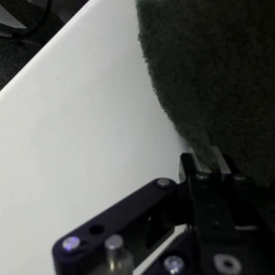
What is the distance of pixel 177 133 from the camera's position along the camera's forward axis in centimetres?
17.2

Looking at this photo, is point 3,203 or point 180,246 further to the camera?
point 3,203

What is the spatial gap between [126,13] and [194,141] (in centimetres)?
8.3

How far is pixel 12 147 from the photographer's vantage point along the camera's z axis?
0.177 metres

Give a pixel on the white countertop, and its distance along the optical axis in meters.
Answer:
(32, 162), 0.179 meters

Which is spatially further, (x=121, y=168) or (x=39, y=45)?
(x=39, y=45)

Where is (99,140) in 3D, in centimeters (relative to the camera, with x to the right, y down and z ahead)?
(-2.4, 0.2, 17.4)

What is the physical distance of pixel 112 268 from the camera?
8.6 cm

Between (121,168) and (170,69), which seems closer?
(170,69)

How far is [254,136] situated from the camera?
0.525ft

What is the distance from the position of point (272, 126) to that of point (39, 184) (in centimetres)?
15.3

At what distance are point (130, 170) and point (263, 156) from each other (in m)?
0.083

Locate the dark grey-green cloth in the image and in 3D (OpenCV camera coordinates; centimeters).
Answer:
(256, 84), at (6.9, -3.0, 15.4)

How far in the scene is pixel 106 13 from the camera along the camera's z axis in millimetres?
154

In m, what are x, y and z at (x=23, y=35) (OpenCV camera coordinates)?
(-0.371, -0.333, 0.890)

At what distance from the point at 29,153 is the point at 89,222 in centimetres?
10.0

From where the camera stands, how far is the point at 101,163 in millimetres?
178

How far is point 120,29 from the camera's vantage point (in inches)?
6.12

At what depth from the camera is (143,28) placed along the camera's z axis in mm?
154
